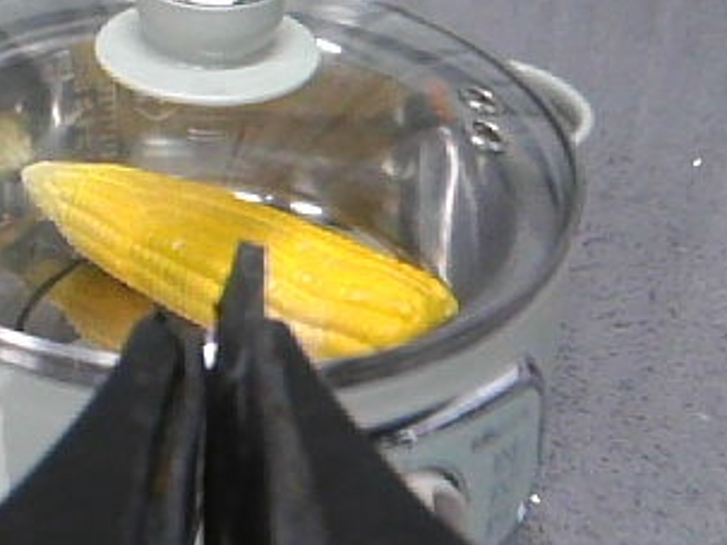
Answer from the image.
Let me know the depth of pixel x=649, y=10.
Around 82.1 cm.
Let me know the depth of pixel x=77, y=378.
Around 28.4 cm.
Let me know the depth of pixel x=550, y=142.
Around 38.9 cm.
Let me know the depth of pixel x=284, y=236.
Around 40.8 cm.
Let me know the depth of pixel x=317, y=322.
Around 38.7 cm.
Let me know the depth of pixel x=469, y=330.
Around 31.7 cm.
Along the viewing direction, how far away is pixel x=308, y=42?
Close to 36.2 cm.
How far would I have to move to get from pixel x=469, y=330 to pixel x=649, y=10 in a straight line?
Around 56.5 cm, point to point.
